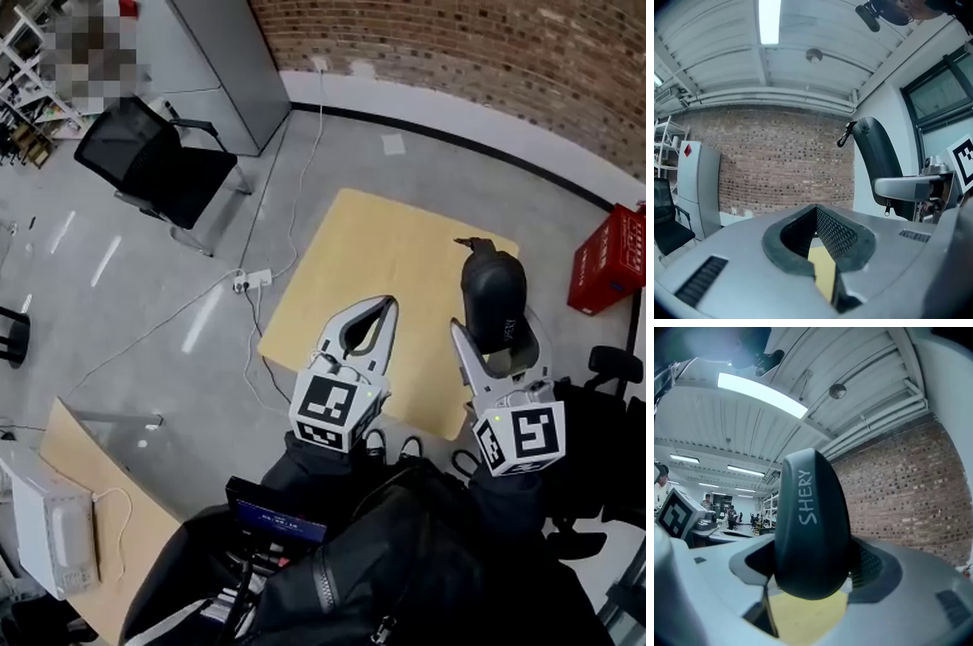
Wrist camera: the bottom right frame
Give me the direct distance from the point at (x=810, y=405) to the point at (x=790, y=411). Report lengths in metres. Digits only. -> 0.47
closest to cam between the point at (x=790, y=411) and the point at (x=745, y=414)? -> point at (x=790, y=411)
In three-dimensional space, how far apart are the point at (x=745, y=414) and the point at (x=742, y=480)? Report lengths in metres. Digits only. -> 3.17
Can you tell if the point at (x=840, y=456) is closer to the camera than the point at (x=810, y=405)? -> Nope.
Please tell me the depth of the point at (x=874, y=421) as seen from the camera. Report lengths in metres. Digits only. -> 1.10
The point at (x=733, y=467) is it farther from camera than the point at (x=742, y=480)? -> Nope.
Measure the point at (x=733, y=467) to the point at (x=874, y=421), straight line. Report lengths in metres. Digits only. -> 3.40
